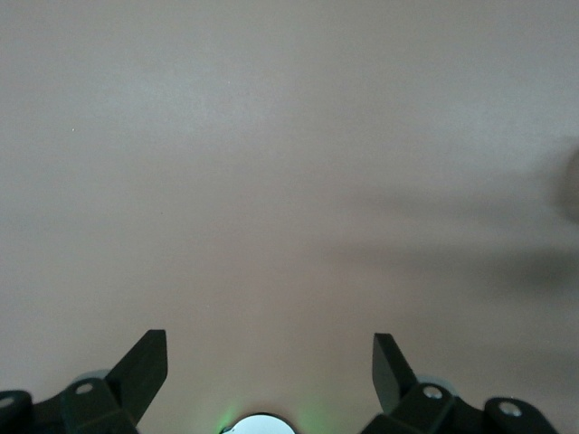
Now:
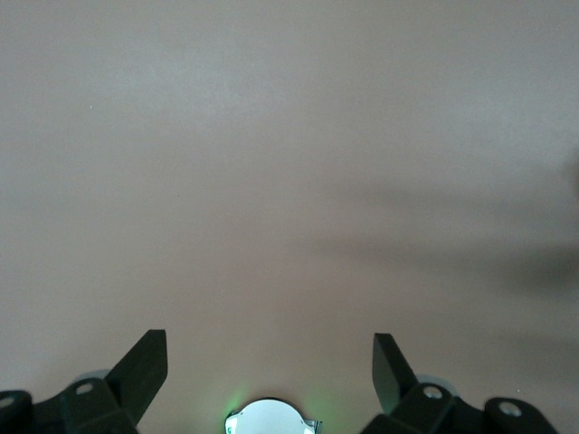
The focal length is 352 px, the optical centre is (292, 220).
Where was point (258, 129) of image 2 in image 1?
[237, 145]
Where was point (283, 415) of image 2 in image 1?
[276, 431]
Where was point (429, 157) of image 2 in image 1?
[407, 166]
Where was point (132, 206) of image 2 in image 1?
[117, 225]
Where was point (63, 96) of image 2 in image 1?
[46, 120]
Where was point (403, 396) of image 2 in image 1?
on the gripper
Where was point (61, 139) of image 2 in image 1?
[45, 163]
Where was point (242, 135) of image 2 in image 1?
[221, 151]
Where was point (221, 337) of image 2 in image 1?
[210, 353]
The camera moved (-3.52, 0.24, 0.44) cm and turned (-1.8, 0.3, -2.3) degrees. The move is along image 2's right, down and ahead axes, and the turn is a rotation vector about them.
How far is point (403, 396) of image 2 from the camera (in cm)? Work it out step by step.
Match in image 1: it moves with the camera, so can't triangulate
Depth ≈ 11.1 cm
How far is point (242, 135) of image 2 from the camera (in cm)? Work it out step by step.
Match in image 1: (221, 151)
Lens distortion: small
With the camera's turn undone = (221, 151) rotated by (1.8, -0.3, 2.3) degrees = (222, 137)
Shift in x = 222 - 242 = -20 px
Pixels from centre = 222 - 292 = -70 px
Depth = (focal length * move right - pixels from centre * move ahead) / shift = (352 * (-3.52) - (-70) * 0.44) / (-20) = (-1239.04 - (-30.8)) / (-20) = -1208.24 / (-20) = 60.4 cm
